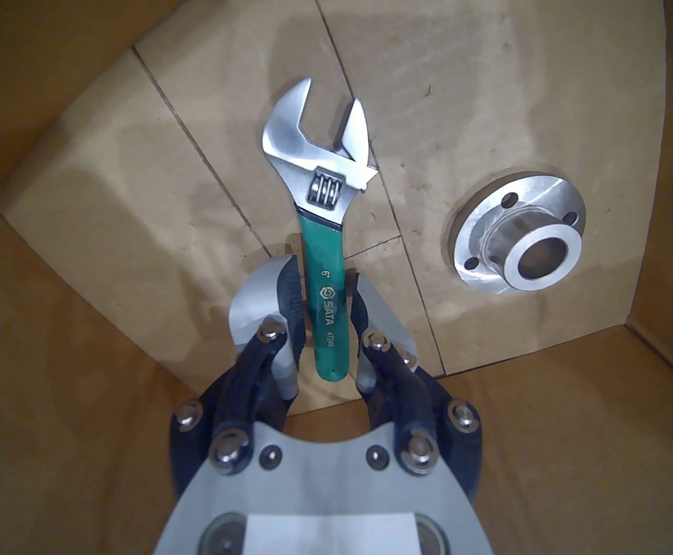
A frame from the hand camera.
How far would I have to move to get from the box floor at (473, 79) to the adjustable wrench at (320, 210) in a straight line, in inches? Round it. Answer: 3 inches
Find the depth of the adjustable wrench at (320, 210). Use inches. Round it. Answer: 4 inches
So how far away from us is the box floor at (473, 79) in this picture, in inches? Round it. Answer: 3 inches
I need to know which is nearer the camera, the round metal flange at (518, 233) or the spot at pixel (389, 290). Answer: the round metal flange at (518, 233)
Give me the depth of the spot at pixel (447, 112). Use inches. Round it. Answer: 4 inches
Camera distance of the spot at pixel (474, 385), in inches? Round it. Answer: 6 inches
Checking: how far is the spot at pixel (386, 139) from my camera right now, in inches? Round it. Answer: 4 inches
